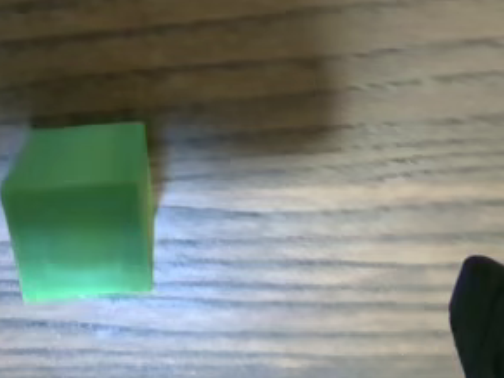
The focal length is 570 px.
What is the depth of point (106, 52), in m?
0.125
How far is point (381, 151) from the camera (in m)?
0.136
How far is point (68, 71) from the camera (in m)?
0.126
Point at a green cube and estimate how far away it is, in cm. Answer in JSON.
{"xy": [80, 208], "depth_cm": 10.6}
